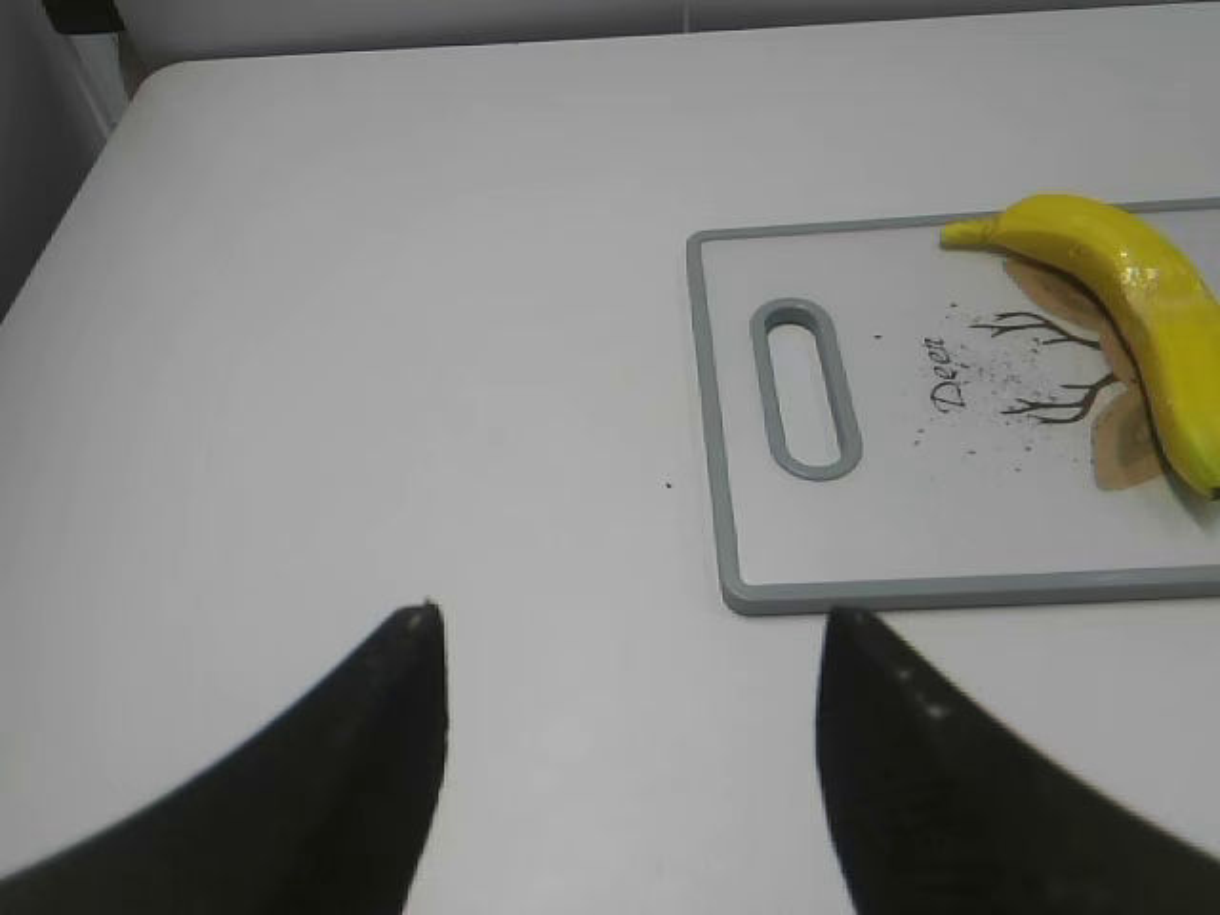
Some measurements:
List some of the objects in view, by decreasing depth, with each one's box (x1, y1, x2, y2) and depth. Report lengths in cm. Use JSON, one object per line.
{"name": "yellow banana", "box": [942, 194, 1220, 498], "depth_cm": 41.5}
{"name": "white cutting board", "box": [688, 202, 1220, 614], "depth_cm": 39.0}

